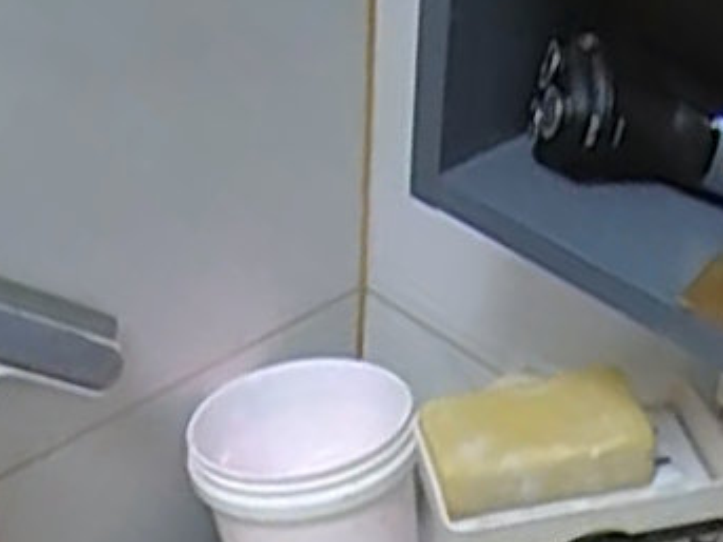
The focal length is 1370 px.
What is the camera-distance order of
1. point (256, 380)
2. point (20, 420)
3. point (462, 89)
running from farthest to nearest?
point (256, 380) > point (20, 420) > point (462, 89)

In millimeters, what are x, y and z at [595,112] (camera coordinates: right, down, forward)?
(92, -62, 541)

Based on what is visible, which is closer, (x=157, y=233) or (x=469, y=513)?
(x=469, y=513)

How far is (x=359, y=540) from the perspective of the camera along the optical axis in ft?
2.327

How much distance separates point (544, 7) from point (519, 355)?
0.230 metres

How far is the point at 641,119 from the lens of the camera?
1.781ft

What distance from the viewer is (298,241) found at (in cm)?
77.1

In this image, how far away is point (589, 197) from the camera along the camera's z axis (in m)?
0.573

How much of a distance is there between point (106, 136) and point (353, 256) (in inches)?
7.91

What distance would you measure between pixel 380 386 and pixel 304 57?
0.207 m

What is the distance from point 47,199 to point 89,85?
5.7 centimetres

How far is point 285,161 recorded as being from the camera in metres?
0.740

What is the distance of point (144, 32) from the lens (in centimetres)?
64.0

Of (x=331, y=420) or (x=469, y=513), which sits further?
(x=331, y=420)

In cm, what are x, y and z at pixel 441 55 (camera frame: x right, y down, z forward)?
(3.2, -8.6, 54.8)

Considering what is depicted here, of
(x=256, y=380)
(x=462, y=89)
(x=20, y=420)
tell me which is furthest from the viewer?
(x=256, y=380)

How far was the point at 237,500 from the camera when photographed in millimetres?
704

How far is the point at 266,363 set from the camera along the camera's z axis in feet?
2.622

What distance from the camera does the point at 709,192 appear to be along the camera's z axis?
1.785ft

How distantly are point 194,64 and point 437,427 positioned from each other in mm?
218

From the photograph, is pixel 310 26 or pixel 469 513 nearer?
pixel 469 513

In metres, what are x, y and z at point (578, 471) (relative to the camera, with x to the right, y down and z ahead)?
(0.091, 0.084, 0.574)

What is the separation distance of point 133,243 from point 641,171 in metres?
0.270
